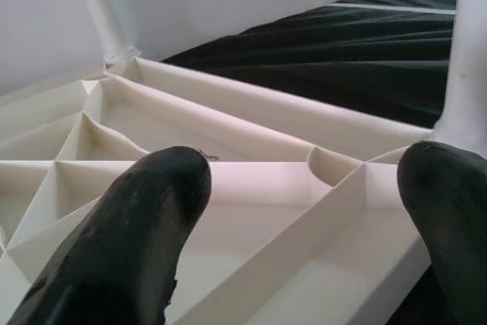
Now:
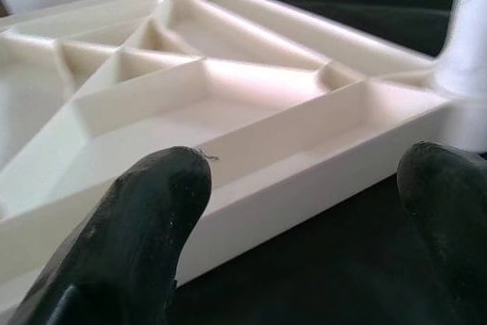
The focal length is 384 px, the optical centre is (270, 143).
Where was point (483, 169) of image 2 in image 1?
on the gripper
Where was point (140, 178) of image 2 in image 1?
on the gripper
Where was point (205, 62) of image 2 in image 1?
hidden
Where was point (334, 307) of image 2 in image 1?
out of view
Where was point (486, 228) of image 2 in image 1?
on the gripper
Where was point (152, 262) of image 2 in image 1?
on the gripper
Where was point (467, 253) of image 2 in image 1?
on the gripper
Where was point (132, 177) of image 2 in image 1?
on the gripper
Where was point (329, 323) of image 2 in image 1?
out of view
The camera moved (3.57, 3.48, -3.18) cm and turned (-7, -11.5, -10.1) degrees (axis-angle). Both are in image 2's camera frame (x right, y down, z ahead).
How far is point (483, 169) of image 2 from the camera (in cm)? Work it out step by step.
Match in image 1: it moves with the camera, so can't triangulate
Depth by eye ≈ 7.5 cm
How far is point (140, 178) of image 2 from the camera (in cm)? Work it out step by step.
Match in image 1: it moves with the camera, so can't triangulate
Depth by eye ≈ 7.6 cm
